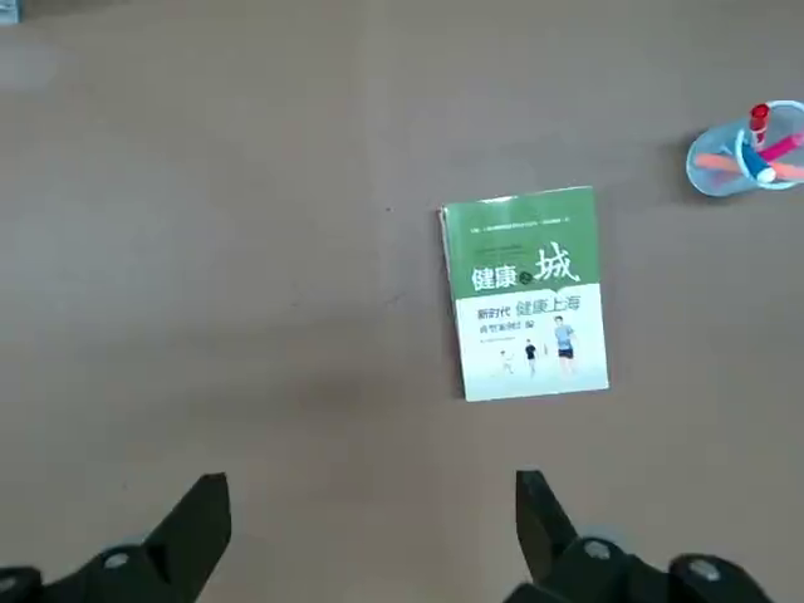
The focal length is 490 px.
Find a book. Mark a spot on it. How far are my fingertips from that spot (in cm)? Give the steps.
Where the fingertips would meet: at (376, 474), depth ≈ 15.6 cm
Book: at (523, 269), depth ≈ 57.5 cm
Ahead = object depth − fingertip depth = 57.5 − 15.6 = 41.9 cm
Right of the fingertips ≈ 15.0 cm
Down from the fingertips ≈ -9.5 cm
Straight-line distance = √(ahead² + right² + down²) = √(41.9² + 15.0² + (-9.5)²) = 45.5 cm
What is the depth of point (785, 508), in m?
0.638
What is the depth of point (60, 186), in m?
0.621
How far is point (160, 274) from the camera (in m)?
0.630
